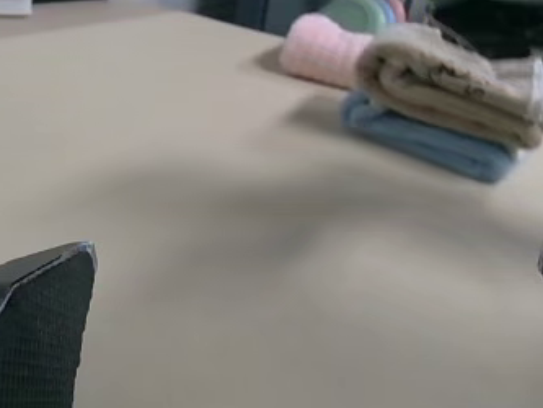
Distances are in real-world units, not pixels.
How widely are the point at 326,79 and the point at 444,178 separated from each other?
23.2 cm

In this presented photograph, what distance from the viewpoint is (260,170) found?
0.42 meters

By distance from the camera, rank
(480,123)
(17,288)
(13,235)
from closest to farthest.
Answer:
(17,288), (13,235), (480,123)

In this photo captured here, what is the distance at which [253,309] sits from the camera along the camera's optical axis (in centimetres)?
26.7

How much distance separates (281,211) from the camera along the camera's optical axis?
362 mm

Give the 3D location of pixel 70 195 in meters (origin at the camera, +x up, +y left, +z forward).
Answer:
(0.005, 0.104, 0.331)

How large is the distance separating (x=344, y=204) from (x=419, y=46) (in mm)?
176

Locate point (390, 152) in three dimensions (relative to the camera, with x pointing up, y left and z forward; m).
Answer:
(0.041, -0.094, 0.514)

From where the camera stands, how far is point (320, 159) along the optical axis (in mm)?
466

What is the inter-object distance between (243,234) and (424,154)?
0.24 metres

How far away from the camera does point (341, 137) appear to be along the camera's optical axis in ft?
1.72

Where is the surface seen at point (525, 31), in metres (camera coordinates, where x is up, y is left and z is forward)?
(0.082, -0.120, 0.306)

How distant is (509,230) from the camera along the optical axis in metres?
0.41

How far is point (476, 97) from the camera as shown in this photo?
0.48m

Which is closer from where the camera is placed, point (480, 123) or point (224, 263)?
point (224, 263)

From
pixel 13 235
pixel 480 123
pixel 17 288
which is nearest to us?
pixel 17 288

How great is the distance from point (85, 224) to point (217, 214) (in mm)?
70

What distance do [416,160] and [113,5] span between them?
0.51m

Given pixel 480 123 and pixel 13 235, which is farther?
pixel 480 123

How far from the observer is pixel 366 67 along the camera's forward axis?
510 mm

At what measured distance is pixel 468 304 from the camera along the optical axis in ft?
1.02

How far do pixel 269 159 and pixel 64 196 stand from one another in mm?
159
